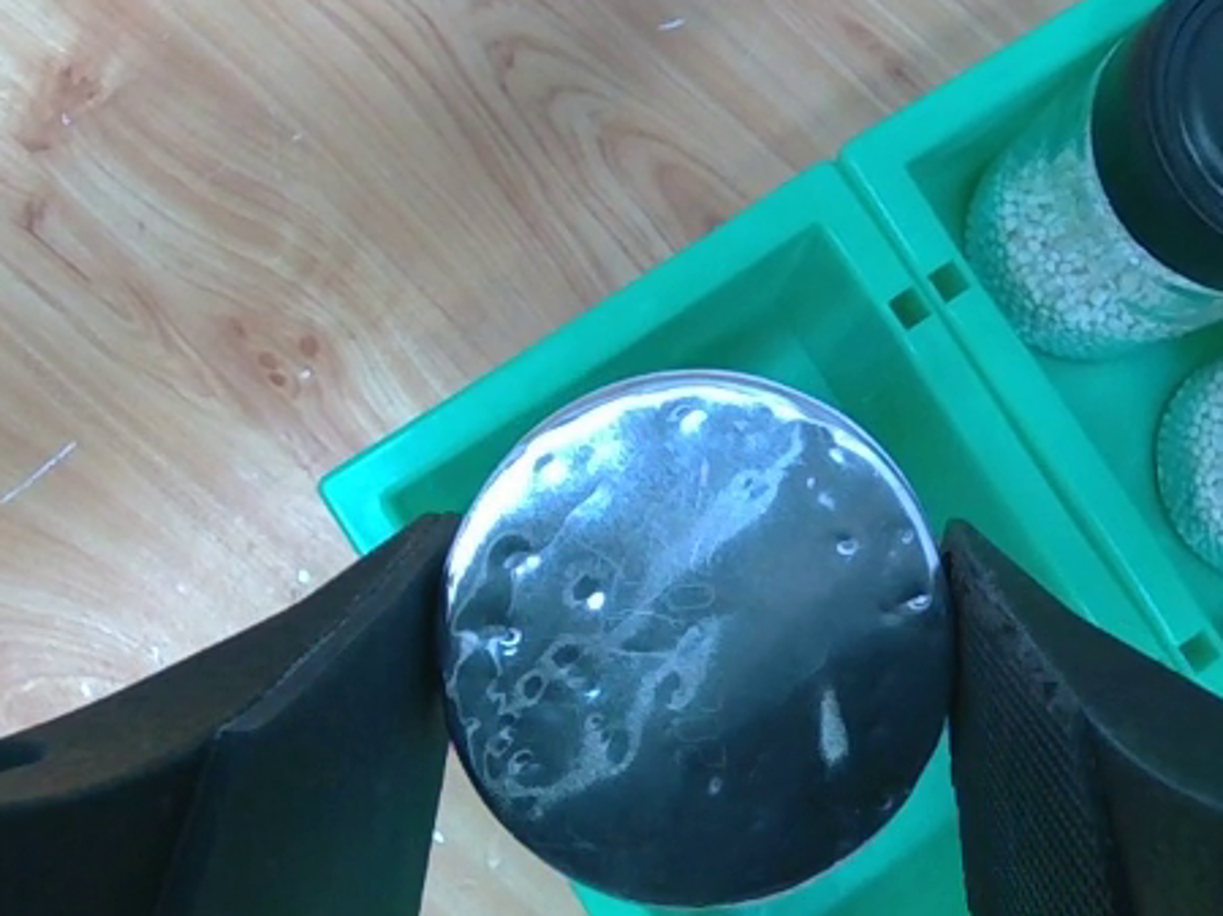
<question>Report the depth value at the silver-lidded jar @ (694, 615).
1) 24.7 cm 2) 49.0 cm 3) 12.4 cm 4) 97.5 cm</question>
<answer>3)</answer>
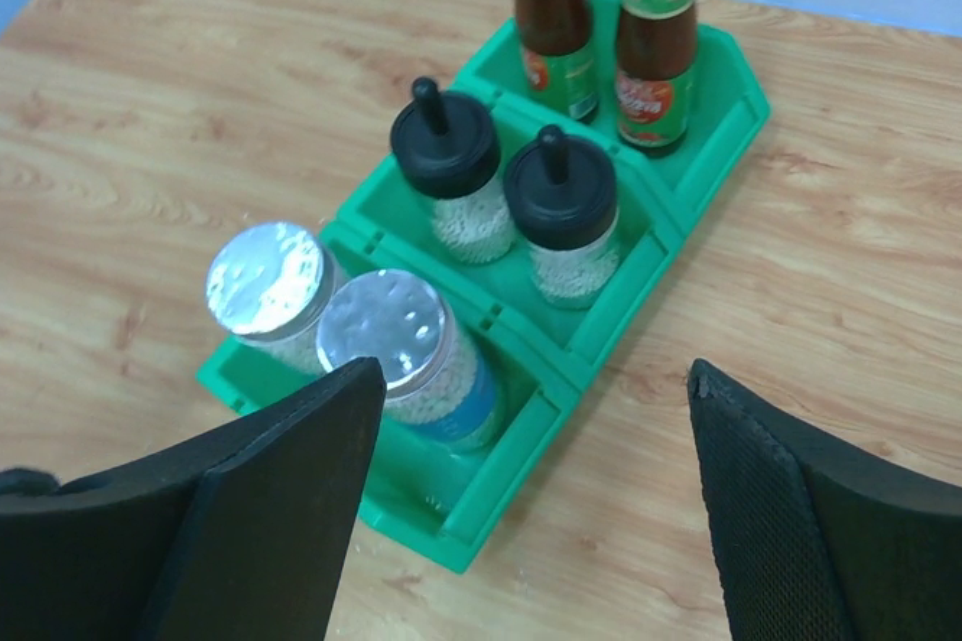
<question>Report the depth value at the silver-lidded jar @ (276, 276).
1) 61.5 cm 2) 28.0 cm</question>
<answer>2)</answer>
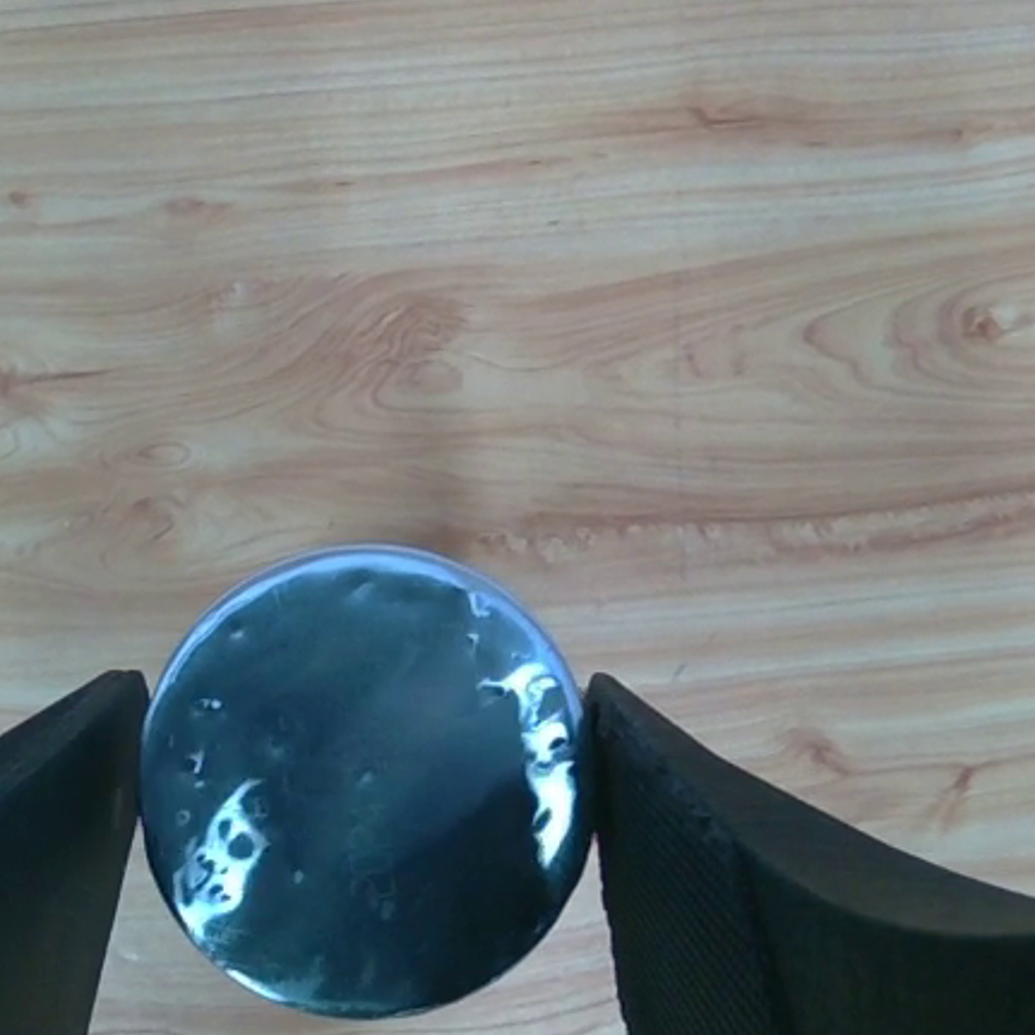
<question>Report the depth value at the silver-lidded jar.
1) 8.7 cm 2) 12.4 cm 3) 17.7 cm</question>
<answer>2)</answer>
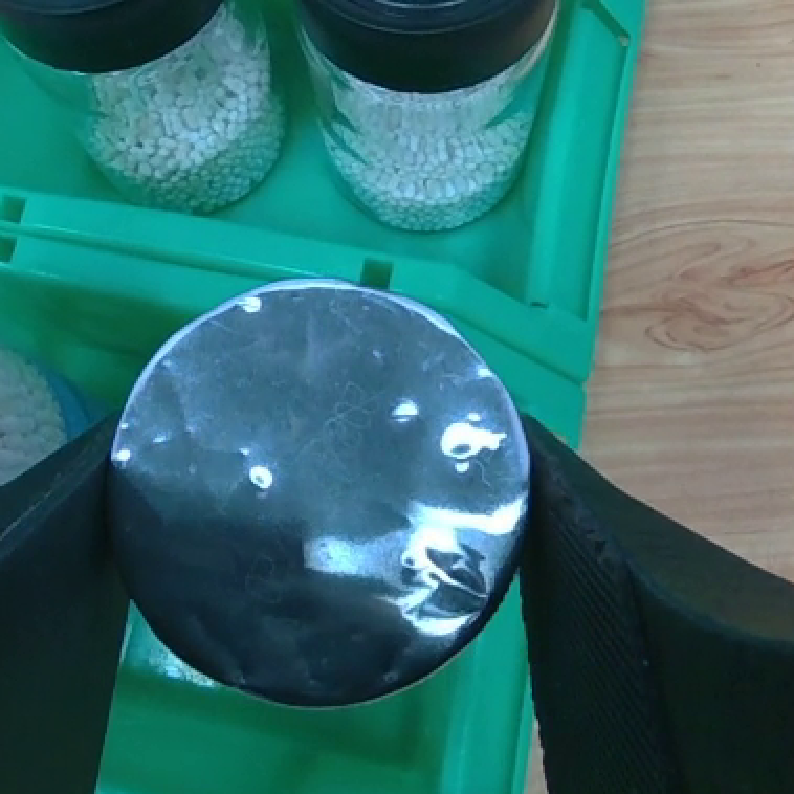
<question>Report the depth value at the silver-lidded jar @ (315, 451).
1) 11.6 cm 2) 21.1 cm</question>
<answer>1)</answer>
